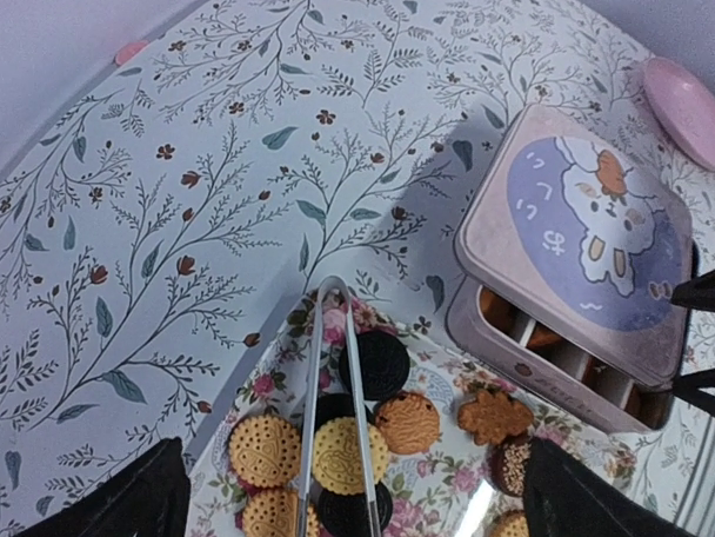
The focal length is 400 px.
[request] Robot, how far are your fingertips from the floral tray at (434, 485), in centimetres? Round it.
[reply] My estimate: 18cm.
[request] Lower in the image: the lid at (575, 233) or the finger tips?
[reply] In the image, the finger tips appear lower than the lid at (575, 233).
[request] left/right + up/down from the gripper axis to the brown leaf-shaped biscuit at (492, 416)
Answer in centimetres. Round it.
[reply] Shift 9cm right and 11cm down.
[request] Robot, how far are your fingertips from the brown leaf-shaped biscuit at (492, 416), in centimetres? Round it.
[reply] My estimate: 18cm.
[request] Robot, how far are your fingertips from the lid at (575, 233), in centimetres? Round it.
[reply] My estimate: 22cm.
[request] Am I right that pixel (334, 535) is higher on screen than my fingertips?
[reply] No.
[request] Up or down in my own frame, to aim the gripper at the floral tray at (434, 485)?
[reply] You'd move down.
